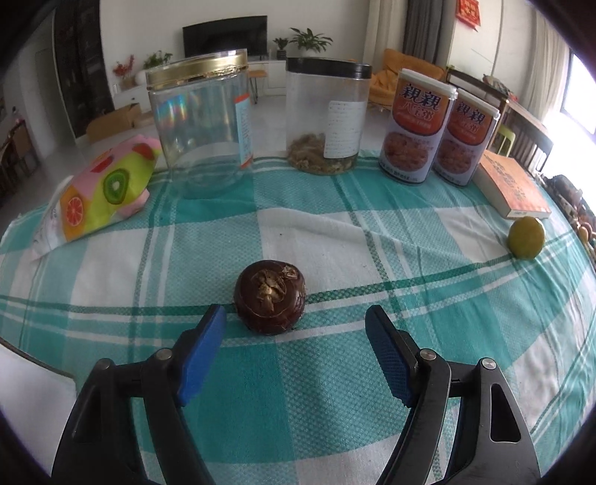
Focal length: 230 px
Distance between point (x=218, y=320) and point (x=396, y=246) please
A. 11.6 in
B. 5.5 in
B
How far off is point (x=178, y=223) from whoever took this picture?
A. 1.7 in
B. 14.0 in
C. 7.0 in
D. 3.5 in
C
What's the straight distance from point (x=260, y=352) over to point (x=101, y=184)?
A. 8.1 in
B. 3.9 in
C. 1.9 in
A
Let me know the depth of point (x=406, y=327).
A. 5.1 in
B. 8.5 in
A
Judge whether point (x=260, y=352) lies more than 2.4 in away from the camera.
A. No
B. Yes
B
How far is point (x=101, y=184) from where the picture was taken?
A. 6.1 in
B. 10.2 in
A
